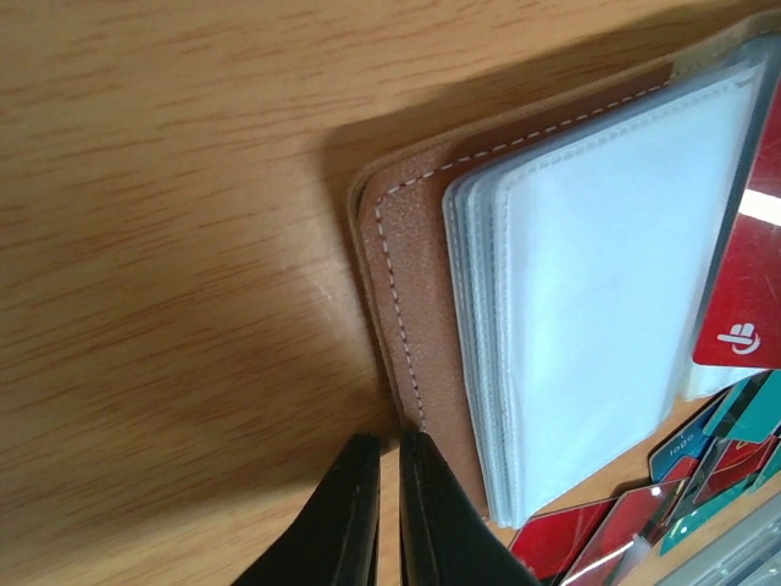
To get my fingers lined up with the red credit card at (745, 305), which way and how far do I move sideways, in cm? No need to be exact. To line the gripper up with the red credit card at (745, 305), it needs to move 8 centimeters right.
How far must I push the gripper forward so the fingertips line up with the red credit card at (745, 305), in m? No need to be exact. Along the gripper's pointing direction, the red credit card at (745, 305) lies ahead of the fingertips by 0.03 meters.
